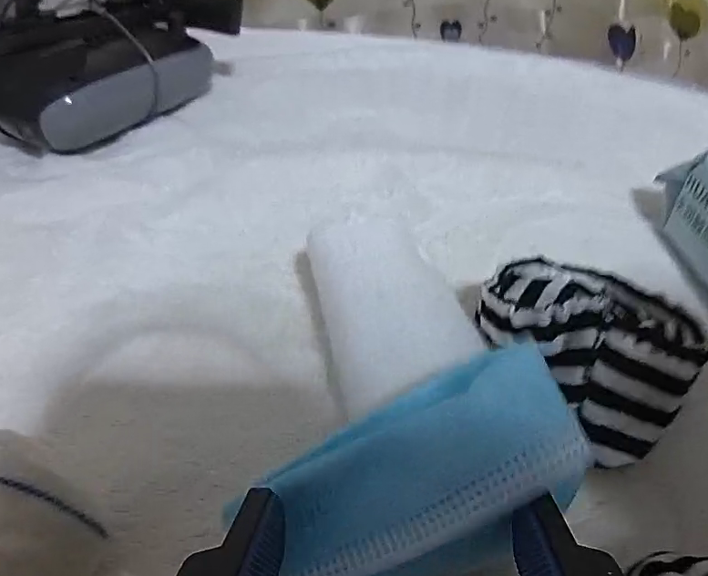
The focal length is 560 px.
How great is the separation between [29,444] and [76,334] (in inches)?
3.22

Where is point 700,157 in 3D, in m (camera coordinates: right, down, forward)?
(0.160, -0.066, 0.223)

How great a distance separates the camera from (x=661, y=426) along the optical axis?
0.140m

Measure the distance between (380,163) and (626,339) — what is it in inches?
6.71

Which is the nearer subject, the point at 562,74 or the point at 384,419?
the point at 384,419

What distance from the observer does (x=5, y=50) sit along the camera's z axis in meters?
0.239

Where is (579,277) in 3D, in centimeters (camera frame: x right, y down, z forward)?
(7.9, -0.5, 18.7)

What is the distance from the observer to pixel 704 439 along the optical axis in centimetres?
16.1

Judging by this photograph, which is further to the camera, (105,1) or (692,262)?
(105,1)

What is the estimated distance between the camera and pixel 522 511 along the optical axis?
9.9 centimetres

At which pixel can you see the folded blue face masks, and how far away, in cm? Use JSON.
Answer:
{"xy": [434, 457], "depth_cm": 10.7}

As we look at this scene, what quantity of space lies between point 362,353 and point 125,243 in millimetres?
122

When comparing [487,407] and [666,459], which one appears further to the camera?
[666,459]

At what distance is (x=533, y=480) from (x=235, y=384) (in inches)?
3.99

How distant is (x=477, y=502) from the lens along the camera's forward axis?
10.1cm

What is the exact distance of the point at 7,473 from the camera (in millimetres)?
98

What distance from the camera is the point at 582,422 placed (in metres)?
0.139

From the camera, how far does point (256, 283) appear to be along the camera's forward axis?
0.674ft
